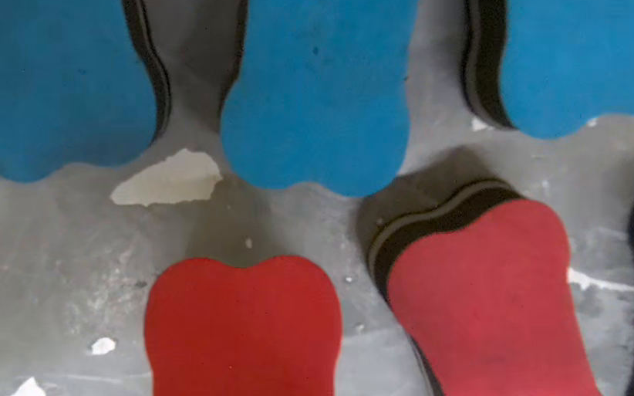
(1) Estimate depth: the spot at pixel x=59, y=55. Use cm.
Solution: Roughly 9.0cm.
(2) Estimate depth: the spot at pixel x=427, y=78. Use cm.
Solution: Roughly 12.3cm.
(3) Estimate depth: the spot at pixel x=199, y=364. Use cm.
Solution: Roughly 9.1cm.
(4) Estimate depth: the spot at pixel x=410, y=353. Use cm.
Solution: Roughly 14.2cm.
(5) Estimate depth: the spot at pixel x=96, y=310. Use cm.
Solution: Roughly 12.5cm.
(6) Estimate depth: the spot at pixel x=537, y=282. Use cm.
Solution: Roughly 12.1cm.
